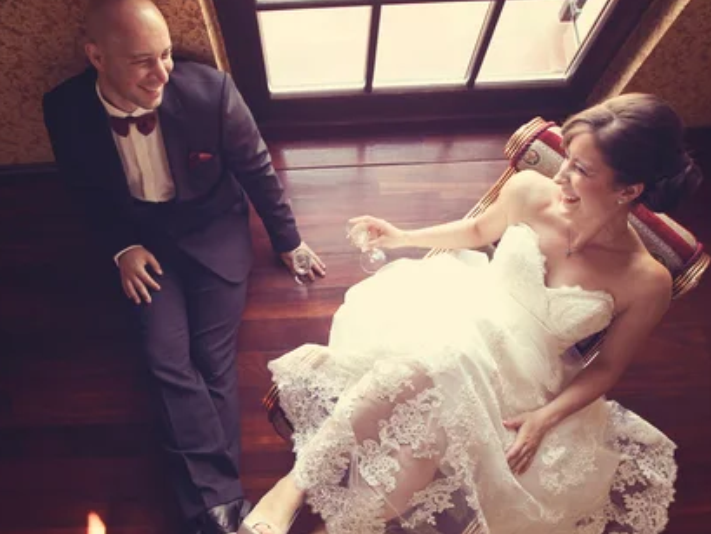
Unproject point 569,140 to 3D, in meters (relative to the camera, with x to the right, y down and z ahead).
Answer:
(0.50, -0.29, 1.67)

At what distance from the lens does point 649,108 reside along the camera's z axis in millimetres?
1565

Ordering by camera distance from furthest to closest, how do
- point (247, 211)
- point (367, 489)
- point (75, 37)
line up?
point (247, 211) > point (75, 37) > point (367, 489)

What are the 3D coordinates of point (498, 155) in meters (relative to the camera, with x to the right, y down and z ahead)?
(0.55, -0.43, 2.76)

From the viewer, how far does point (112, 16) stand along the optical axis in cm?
170

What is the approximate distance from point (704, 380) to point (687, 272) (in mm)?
842

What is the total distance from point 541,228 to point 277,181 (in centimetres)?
83

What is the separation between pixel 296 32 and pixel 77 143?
83 centimetres

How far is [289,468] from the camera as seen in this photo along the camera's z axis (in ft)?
7.38

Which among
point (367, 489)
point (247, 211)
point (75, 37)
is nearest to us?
point (367, 489)

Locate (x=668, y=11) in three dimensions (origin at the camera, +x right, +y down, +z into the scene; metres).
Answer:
(0.98, -0.80, 2.26)

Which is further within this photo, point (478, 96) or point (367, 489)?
point (478, 96)

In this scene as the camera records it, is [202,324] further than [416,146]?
No

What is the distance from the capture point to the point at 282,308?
247cm

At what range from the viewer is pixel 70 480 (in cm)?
225

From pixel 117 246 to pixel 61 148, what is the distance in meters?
0.33

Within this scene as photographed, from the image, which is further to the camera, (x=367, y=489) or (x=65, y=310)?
(x=65, y=310)

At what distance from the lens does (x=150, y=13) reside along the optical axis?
1.73 metres

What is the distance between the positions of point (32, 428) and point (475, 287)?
4.96 ft

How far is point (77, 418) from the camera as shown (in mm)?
2337

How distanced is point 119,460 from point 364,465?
3.28 ft

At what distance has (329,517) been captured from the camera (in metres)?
1.69

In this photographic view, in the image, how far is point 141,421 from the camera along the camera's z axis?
7.65 feet
